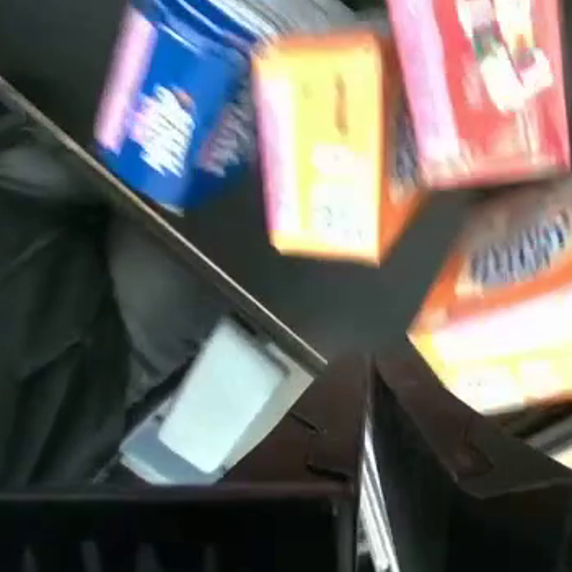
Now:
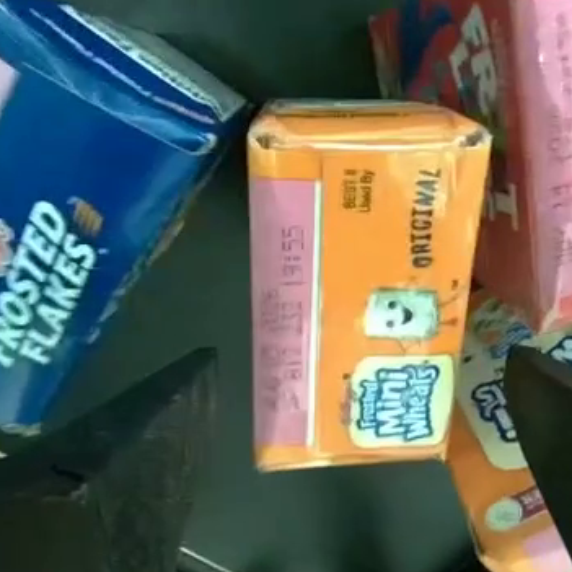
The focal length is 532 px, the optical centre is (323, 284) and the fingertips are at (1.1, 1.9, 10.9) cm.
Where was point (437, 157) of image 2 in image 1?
[346, 63]
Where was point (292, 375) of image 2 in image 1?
[284, 191]
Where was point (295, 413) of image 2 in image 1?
[287, 213]
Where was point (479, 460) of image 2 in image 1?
[448, 287]
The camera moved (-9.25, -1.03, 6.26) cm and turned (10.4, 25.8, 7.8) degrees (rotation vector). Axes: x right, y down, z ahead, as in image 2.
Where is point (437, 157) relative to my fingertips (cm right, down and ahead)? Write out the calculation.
Match in image 1: (346, 63)
Lens distortion: small
Without the rotation = (346, 63) rotated by (-10.4, -25.8, -7.8) degrees = (74, 171)
Disparity in x = 74 - 437 = -363 px
Pixels from centre = 74 - 323 = -249 px
Depth = (focal length * move right - pixels from centre * move ahead) / disparity = (532 * (-9.25) - (-249) * 6.26) / (-363) = (-4921 - (-1558.74)) / (-363) = -3362.26 / (-363) = 9.3 cm
Right of the camera = (x - centre x) * depth / focal length = (437 - 323) * 9.3 / 532 = 2.0 cm
Down from the camera = (y - centre y) * depth / focal length = (157 - 284) * 9.3 / 532 = -2.2 cm
From the fingertips = (right, down, depth) - fingertips = (2.0, -2.2, 9.3) - (1.1, 1.9, 10.9) = (0.9, -4.1, -1.6) cm
Between the fingers? no
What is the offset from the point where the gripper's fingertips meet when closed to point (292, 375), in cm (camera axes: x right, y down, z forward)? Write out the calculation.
Match in image 1: (284, 191)
Lens distortion: small
Without the rotation = (284, 191) rotated by (-10.4, -25.8, -7.8) degrees = (11, 308)
Disparity in x = 11 - 292 = -281 px
Pixels from centre = 11 - 323 = -312 px
Depth = (focal length * move right - pixels from centre * move ahead) / disparity = (532 * (-9.25) - (-312) * 6.26) / (-281) = (-4921 - (-1953.12)) / (-281) = -2967.88 / (-281) = 10.6 cm
Right of the camera = (x - centre x) * depth / focal length = (292 - 323) * 10.6 / 532 = -0.6 cm
Down from the camera = (y - centre y) * depth / focal length = (375 - 284) * 10.6 / 532 = 1.8 cm
From the fingertips = (right, down, depth) - fingertips = (-0.6, 1.8, 10.6) - (1.1, 1.9, 10.9) = (-1.7, -0.1, -0.3) cm
Between the fingers? yes
